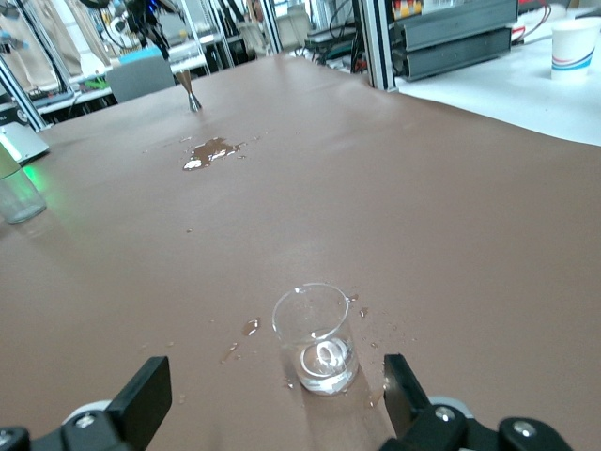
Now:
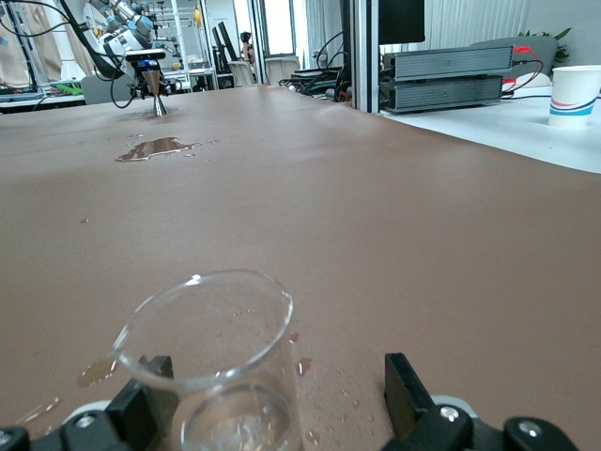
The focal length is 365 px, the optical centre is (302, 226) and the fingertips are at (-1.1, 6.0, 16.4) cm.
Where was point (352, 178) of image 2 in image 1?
[379, 169]
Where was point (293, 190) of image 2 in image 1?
[334, 185]
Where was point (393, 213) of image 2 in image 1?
[413, 200]
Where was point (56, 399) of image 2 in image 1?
[235, 343]
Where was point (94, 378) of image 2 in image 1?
[249, 330]
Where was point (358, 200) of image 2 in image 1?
[385, 190]
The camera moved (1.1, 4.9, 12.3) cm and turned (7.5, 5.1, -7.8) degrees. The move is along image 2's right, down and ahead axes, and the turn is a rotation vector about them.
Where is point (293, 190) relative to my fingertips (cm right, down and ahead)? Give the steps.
In image 1: (334, 185)
Lens distortion: small
With the camera's turn undone = (334, 185) rotated by (-7.5, -5.1, 7.8) degrees = (303, 235)
Shift in y = 235 - 190 = 45 px
Pixels from centre = 235 - 226 = 9 px
Depth = (focal length * move down - pixels from centre * move ahead) / shift = (365 * 4.9 - 9 * 12.3) / 45 = (1788.5 - 110.7) / 45 = 1677.8 / 45 = 37.3 cm
Right of the camera = (x - centre x) * depth / focal length = (293 - 302) * 37.3 / 365 = -0.9 cm
Down from the camera = (y - centre y) * depth / focal length = (190 - 226) * 37.3 / 365 = -3.7 cm
Offset = (right, down, depth) - fingertips = (-0.9, -3.7, 37.3) - (-1.1, 6.0, 16.4) = (0.2, -9.7, 20.9) cm
Between the fingers? no
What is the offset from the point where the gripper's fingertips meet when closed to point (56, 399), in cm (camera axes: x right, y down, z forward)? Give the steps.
In image 1: (235, 343)
Lens distortion: small
With the camera's turn undone = (235, 343) rotated by (-7.5, -5.1, 7.8) degrees = (176, 388)
Shift in x = 176 - 56 = 120 px
Pixels from centre = 176 - 302 = -126 px
Depth = (focal length * move right - pixels from centre * move ahead) / shift = (365 * 1.1 - (-126) * 12.3) / 120 = (401.5 - (-1549.8)) / 120 = 1951.3 / 120 = 16.3 cm
Right of the camera ~ -11.2 cm
Down from the camera ~ 7.8 cm
Offset = (right, down, depth) - fingertips = (-11.2, 7.8, 16.3) - (-1.1, 6.0, 16.4) = (-10.1, 1.8, -0.1) cm
Between the fingers? no
